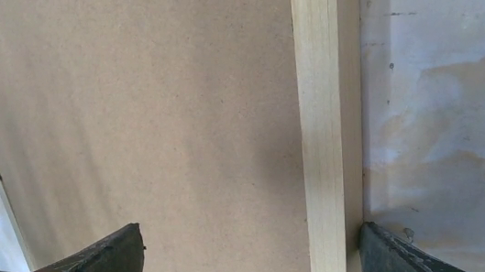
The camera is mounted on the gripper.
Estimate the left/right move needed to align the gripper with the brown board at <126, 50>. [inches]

Around 2.5 in left.

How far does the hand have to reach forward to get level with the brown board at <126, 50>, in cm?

The brown board at <126, 50>: 9.2 cm.

